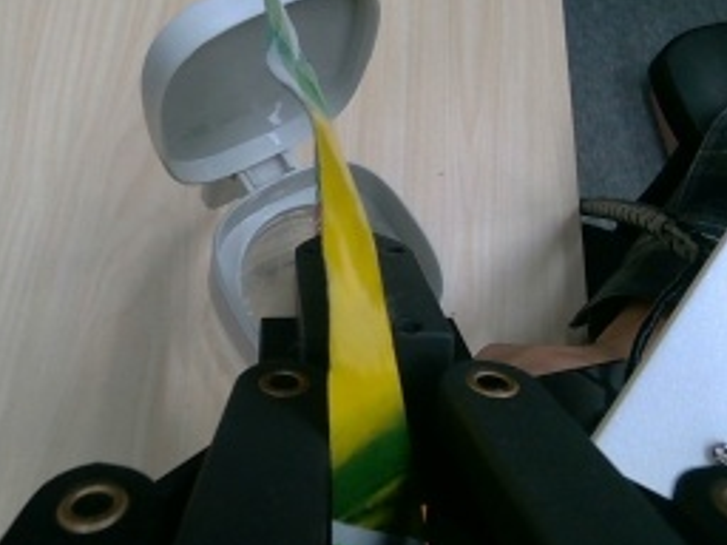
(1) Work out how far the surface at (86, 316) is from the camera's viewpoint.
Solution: 29 centimeters.
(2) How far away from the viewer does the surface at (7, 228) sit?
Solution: 29 centimeters.
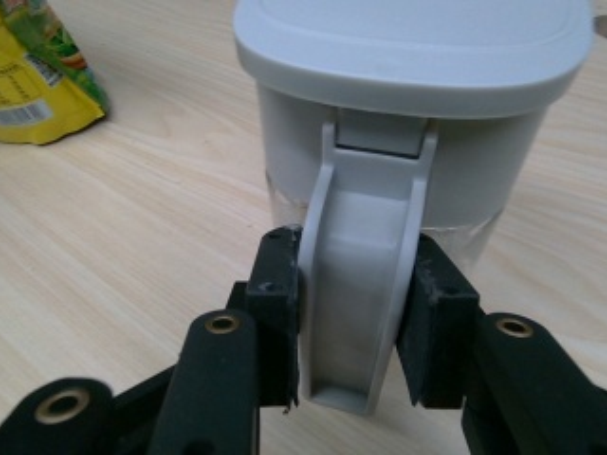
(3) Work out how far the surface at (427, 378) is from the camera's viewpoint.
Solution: 7 centimeters.
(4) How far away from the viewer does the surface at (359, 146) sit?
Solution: 7 centimeters.
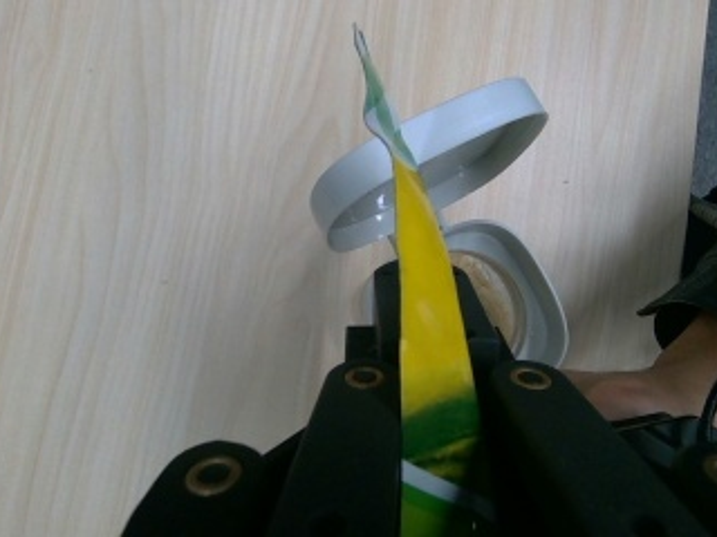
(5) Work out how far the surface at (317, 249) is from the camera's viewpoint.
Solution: 30 centimeters.
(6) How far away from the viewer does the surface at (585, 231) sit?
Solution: 30 centimeters.
